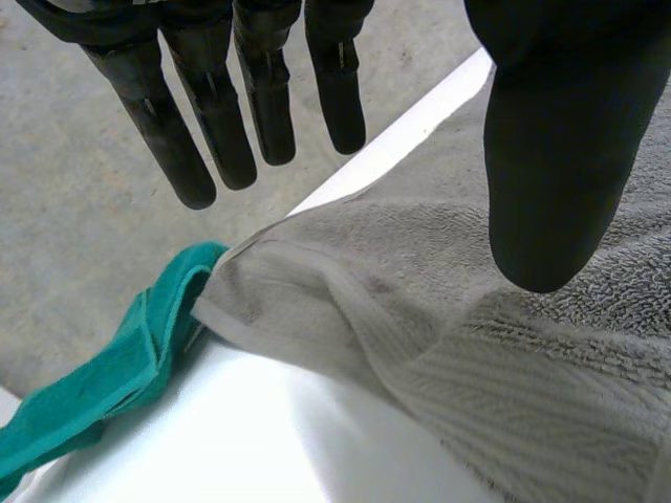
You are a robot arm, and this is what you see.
Operator: Estimate, in the real 3D scene, the distance from the green cloth at (136, 356) to point (297, 105).
Robot: About 17.6 inches
Operator: Estimate, in the real 3D scene, the distance from point (70, 129) to point (101, 218).
Robot: About 4.7 inches
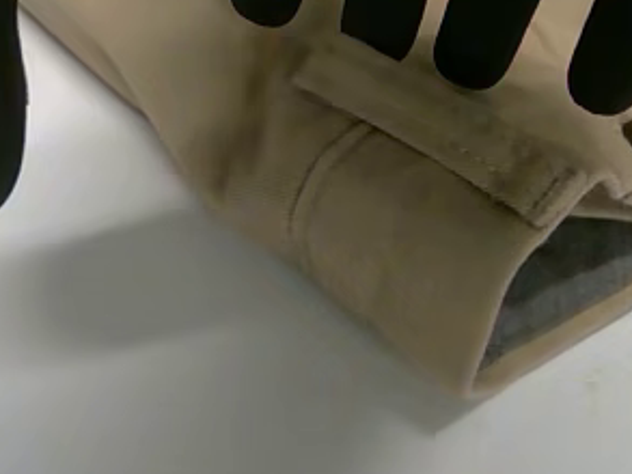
Operator: Estimate, in the real 3D scene, the distance from point (160, 85) to the waistband at (449, 136).
Robot: About 2.6 inches
Operator: Estimate, in the real 3D scene, the distance from point (320, 251) to point (624, 453).
Robot: About 3.0 inches
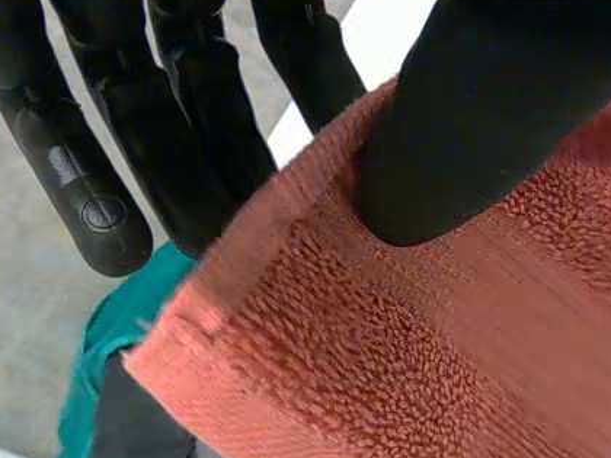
Operator: Estimate, in the real 3D scene, the distance from point (74, 393) to point (259, 96).
Robot: About 16.4 inches
Operator: Estimate, in the real 3D scene, the distance from point (147, 281) to point (34, 300).
Robot: About 8.8 inches
